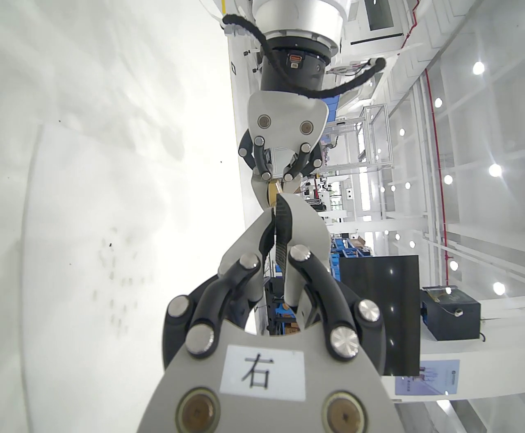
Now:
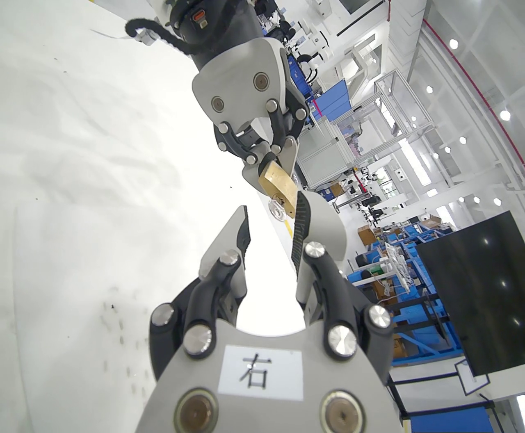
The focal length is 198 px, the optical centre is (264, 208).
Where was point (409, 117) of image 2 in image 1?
[376, 148]
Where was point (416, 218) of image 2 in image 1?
[347, 234]
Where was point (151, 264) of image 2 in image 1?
[146, 215]
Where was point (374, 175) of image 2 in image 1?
[329, 186]
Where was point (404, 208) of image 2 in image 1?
[341, 223]
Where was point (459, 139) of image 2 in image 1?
[405, 183]
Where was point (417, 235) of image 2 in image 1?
[342, 249]
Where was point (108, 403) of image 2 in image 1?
[91, 327]
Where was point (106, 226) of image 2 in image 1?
[117, 169]
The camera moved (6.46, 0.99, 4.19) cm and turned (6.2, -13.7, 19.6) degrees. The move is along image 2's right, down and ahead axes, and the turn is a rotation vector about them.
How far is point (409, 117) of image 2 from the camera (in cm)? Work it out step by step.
In image 1: (376, 148)
Lens distortion: small
Corrected for the turn = (376, 148) rotated by (-6.2, 13.7, -19.6) degrees = (413, 116)
Shift in x = 413 − 409 = 4 px, too small to triangulate
Depth by eye ≈ 267.8 cm
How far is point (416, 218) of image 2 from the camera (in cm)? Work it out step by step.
In image 1: (347, 234)
Lens distortion: small
Corrected for the turn = (347, 234) rotated by (-6.2, 13.7, -19.6) degrees = (420, 218)
Shift in x = 420 − 416 = 4 px, too small to triangulate
Depth by eye ≈ 505.3 cm
